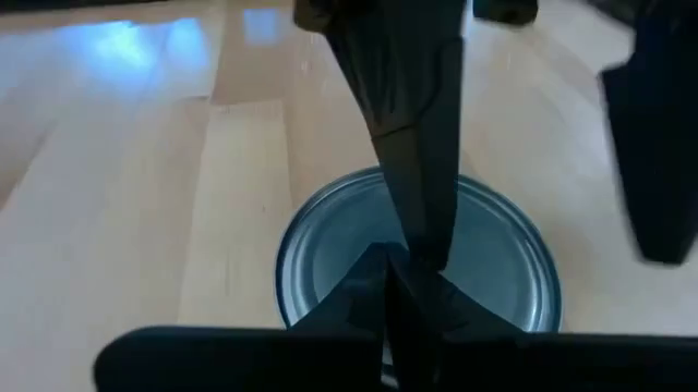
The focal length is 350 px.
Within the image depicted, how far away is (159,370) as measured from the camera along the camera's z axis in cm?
3.6

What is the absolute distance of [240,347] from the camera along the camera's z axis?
0.035m

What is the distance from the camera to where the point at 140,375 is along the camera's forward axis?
0.036 metres

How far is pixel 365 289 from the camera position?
0.242 ft

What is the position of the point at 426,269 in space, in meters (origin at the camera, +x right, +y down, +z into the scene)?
(0.018, 0.017, 0.085)

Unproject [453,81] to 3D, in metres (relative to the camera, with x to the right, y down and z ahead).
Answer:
(0.019, -0.022, 0.067)

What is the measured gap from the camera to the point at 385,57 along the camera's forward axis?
7.6 centimetres

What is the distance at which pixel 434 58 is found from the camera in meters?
0.067

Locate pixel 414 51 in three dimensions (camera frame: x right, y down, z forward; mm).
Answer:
(12, -29, 68)

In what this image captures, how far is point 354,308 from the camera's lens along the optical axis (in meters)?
0.066

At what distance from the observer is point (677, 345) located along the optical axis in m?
0.034

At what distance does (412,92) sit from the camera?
71 mm
